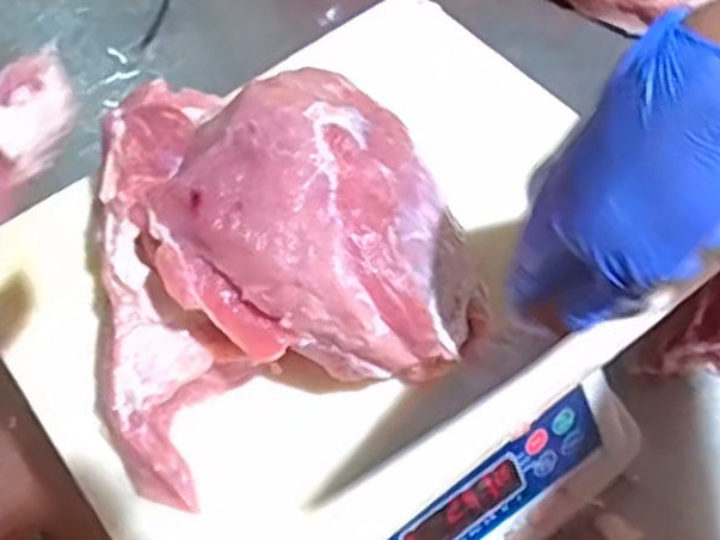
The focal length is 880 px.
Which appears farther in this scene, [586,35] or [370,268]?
[586,35]

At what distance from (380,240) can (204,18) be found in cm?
59.0

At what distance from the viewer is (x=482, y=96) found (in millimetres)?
605

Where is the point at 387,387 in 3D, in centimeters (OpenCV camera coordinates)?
(1.5, 6.3, 47.1)

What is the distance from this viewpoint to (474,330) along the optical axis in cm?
46.4

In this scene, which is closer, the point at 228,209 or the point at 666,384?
the point at 228,209

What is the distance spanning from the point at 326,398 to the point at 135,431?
0.100 meters

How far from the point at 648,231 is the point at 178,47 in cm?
68.5

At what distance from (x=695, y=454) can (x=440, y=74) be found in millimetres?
328

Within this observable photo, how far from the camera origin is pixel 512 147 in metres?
0.583

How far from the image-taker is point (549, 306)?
0.366 m

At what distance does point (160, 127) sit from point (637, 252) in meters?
0.286

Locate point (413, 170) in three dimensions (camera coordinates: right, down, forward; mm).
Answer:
(28, -52, 456)

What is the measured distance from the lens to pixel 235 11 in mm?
960

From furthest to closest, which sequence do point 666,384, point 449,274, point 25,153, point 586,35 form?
point 586,35 > point 666,384 > point 449,274 > point 25,153

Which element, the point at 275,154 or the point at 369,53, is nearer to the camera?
the point at 275,154

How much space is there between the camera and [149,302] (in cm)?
46.3

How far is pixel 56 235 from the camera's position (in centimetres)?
54.6

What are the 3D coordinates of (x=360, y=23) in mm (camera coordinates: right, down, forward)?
(0, -188, 672)

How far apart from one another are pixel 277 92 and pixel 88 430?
0.206 metres

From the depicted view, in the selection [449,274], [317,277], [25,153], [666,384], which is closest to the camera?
[25,153]

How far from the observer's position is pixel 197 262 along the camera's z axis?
421 mm

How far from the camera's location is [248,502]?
445mm
